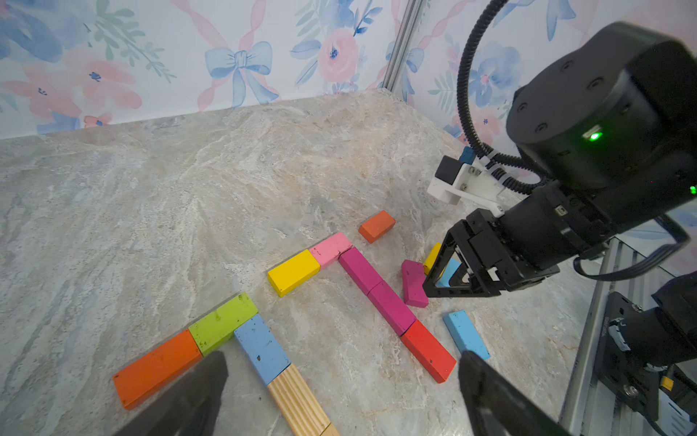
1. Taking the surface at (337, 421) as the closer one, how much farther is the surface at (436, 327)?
Estimated 8.5 cm.
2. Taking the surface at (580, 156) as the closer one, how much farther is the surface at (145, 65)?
Estimated 27.0 cm.
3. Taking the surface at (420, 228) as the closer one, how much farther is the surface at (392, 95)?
Estimated 32.8 cm.
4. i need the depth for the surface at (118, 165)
Estimated at 35.9 cm.
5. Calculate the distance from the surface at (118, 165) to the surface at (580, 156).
About 51.6 cm.
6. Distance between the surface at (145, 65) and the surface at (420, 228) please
Roughly 53.1 cm.
